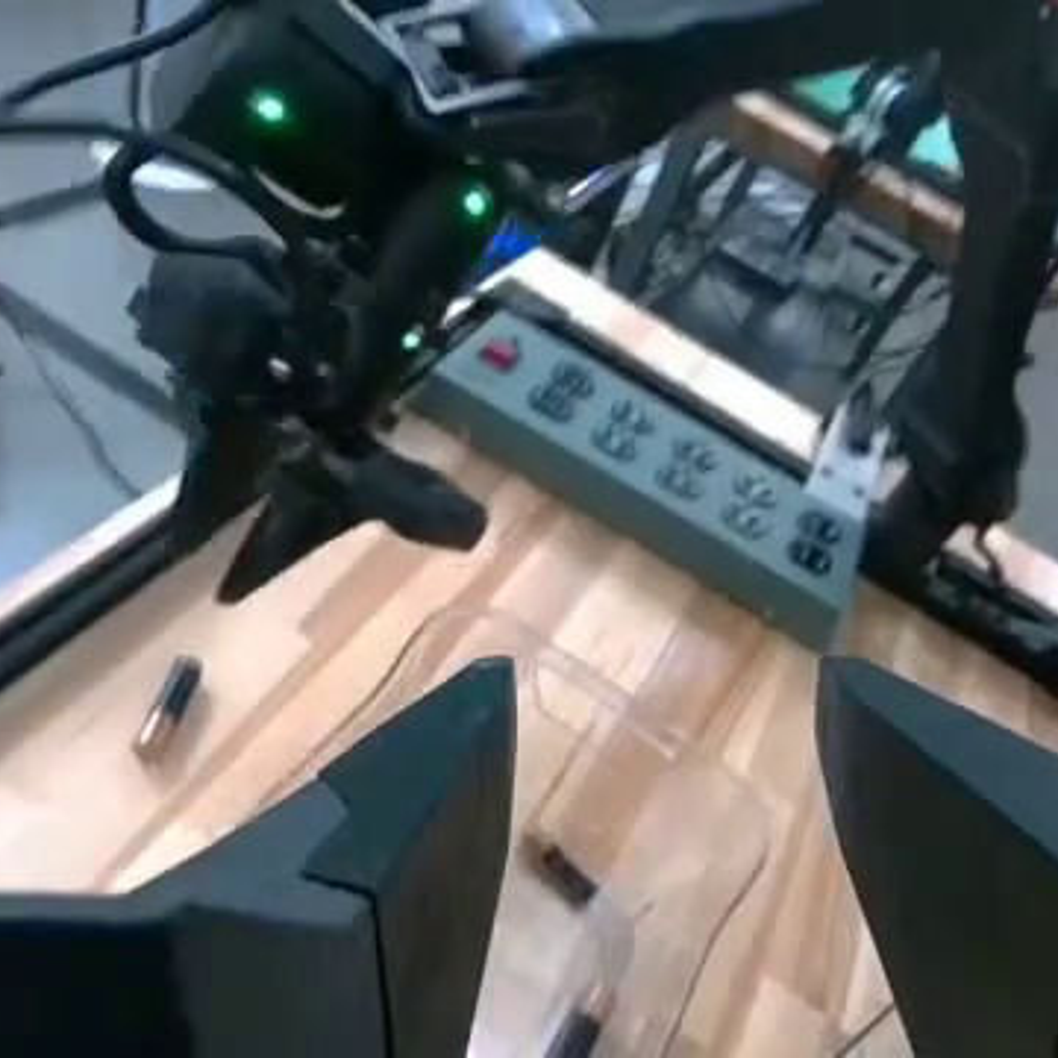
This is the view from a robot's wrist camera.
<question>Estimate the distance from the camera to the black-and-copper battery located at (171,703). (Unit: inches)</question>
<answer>17.0 inches or so.</answer>
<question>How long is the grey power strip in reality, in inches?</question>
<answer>close to 12.4 inches</answer>
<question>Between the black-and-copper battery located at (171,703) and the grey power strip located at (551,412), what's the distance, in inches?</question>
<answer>Looks like 12.5 inches.</answer>
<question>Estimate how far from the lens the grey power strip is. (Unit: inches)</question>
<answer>About 25.6 inches from the camera.</answer>
